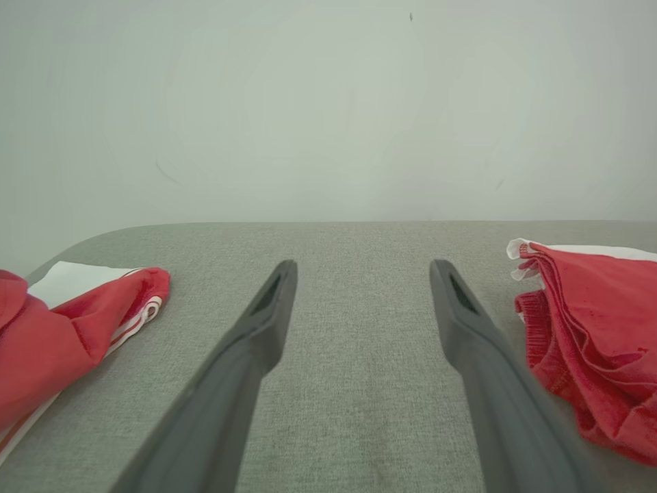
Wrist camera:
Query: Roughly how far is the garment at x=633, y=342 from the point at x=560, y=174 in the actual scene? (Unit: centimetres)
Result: 47.6 centimetres
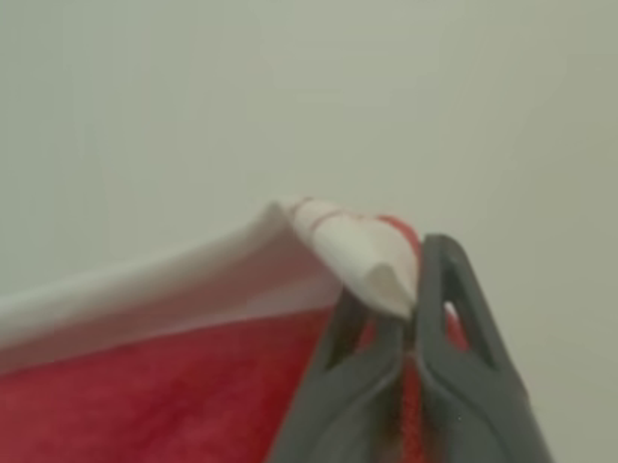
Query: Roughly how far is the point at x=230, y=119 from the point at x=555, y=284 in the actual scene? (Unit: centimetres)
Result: 22.7 centimetres
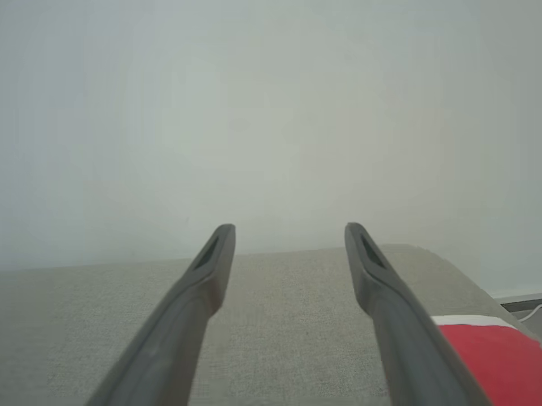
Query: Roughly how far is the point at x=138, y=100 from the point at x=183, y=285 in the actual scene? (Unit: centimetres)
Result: 49.0 centimetres
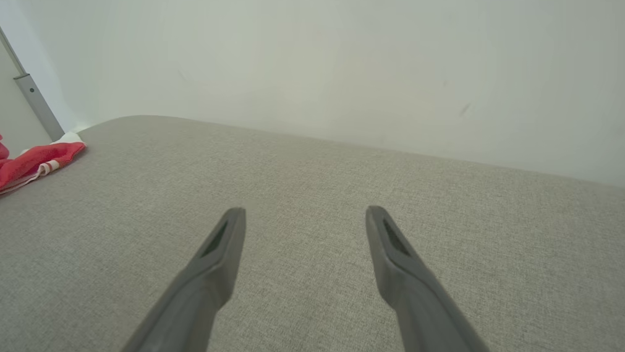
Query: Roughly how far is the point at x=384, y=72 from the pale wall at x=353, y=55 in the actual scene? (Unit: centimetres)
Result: 5.3 centimetres
